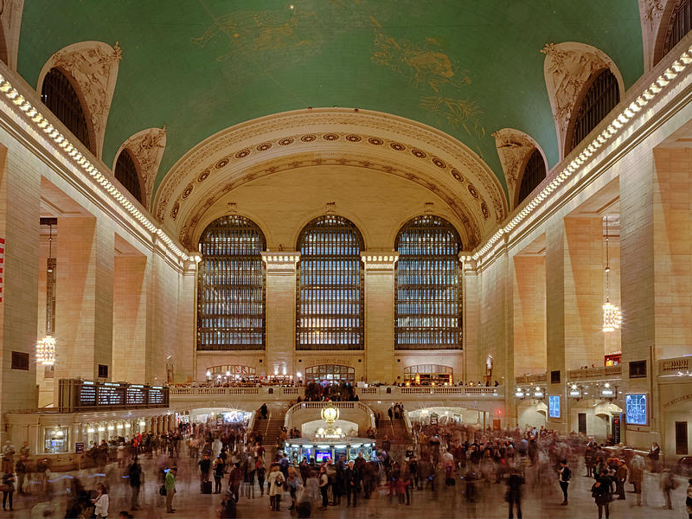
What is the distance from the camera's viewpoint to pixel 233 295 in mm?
50069

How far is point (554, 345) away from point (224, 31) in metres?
17.3

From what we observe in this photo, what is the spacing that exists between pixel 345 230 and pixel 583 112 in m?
22.6

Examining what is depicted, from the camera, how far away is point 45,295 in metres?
42.6

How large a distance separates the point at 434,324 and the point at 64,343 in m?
25.2

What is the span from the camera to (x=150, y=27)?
2815cm

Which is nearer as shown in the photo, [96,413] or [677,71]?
[677,71]

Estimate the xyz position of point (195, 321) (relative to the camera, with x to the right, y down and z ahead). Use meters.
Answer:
(-8.90, 3.65, 49.06)

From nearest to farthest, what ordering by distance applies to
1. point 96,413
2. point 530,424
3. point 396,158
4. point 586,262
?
point 96,413 → point 586,262 → point 530,424 → point 396,158

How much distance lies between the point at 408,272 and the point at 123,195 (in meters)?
21.6

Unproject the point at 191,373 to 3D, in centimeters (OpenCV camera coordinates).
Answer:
(-899, 662, 4843)

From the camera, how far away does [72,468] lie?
22.8 m

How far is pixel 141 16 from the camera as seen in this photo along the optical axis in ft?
89.3

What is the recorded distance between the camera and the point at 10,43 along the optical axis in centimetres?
2193

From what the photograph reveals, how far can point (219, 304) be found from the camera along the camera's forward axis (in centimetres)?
5002

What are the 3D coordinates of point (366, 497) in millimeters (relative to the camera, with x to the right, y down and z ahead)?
(440, 5167, 18105)

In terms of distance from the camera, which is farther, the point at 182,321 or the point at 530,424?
the point at 182,321

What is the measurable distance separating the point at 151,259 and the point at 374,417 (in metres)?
13.6

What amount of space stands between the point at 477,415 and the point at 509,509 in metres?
28.2

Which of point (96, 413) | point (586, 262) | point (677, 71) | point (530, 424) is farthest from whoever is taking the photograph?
point (530, 424)

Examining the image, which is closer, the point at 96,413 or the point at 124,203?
the point at 96,413

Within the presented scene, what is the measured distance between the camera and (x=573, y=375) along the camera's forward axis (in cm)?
3058

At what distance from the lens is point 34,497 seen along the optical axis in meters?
17.7
